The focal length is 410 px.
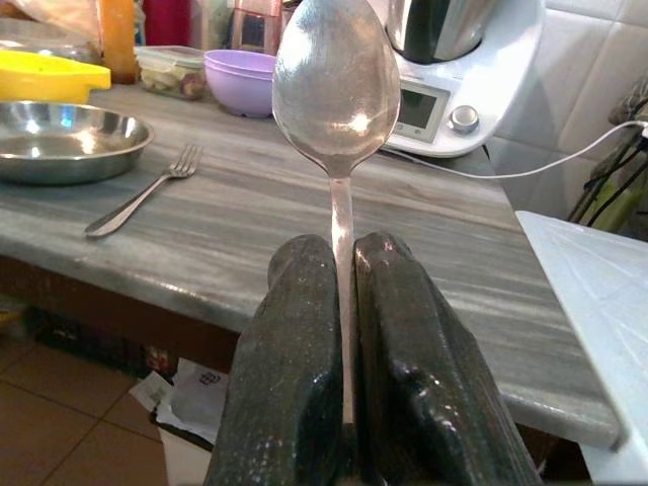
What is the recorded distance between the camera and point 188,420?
67.2 centimetres

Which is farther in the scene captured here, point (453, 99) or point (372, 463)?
point (453, 99)

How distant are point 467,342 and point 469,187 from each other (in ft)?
1.615

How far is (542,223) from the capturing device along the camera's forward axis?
1.556 ft

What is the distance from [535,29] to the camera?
0.573 metres

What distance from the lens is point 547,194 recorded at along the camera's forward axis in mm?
856

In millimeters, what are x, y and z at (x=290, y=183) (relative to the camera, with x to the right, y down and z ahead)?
(-34, -52, 410)

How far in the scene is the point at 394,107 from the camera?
0.127 m

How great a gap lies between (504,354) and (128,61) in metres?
0.679

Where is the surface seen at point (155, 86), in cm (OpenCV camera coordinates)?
(-26.1, -23.1, 63.2)

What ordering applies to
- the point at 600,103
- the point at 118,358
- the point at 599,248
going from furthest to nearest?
the point at 118,358 > the point at 600,103 > the point at 599,248

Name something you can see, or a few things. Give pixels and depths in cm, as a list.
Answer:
- spoon (334, 91): 12.4 cm

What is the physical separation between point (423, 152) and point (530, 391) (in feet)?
1.289

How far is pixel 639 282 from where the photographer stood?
372 mm

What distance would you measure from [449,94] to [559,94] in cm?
35.5

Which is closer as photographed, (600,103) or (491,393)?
(491,393)

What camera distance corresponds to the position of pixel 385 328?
0.063 m

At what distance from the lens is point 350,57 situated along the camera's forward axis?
0.407ft
